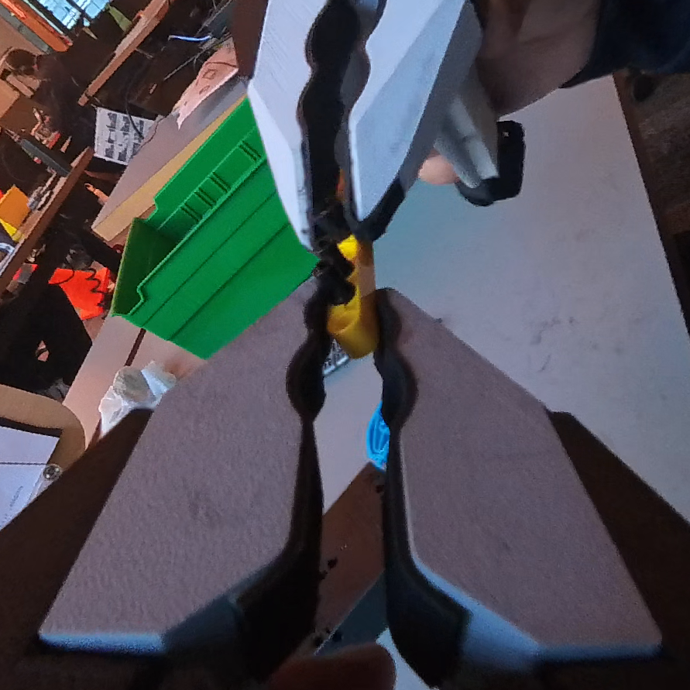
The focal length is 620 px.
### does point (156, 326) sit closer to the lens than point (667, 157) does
Yes.

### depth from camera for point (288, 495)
8.1cm.

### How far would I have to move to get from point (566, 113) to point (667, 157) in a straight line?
103.1cm.

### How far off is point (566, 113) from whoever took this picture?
41.3cm.

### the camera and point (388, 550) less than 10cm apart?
Yes.

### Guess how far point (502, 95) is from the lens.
23.9cm.

